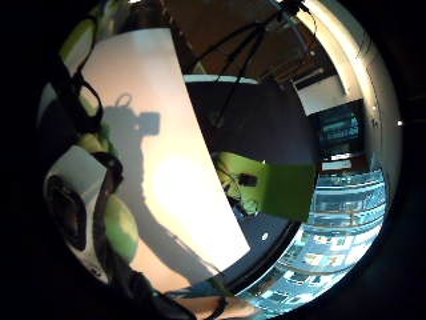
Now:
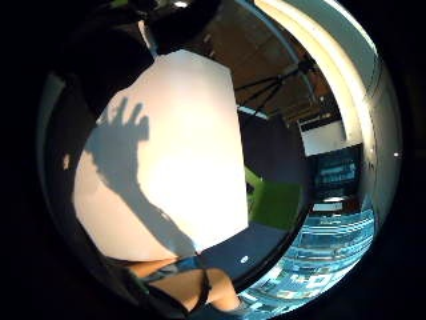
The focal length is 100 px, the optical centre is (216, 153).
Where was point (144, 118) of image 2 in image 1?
out of view
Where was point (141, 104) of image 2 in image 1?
out of view
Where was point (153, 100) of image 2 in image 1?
out of view
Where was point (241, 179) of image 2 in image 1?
[224, 208]
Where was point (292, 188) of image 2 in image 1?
[304, 170]
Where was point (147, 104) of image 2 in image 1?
out of view
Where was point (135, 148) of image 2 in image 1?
out of view
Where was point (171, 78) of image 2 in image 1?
out of view
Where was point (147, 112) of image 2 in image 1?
out of view
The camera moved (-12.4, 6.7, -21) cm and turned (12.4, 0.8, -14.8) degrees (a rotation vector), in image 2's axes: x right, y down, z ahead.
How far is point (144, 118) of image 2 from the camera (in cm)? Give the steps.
In image 1: out of view, so can't triangulate
Estimated depth ≈ 21.4 cm
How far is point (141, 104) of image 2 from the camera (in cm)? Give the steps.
In image 1: out of view, so can't triangulate
Estimated depth ≈ 21.2 cm
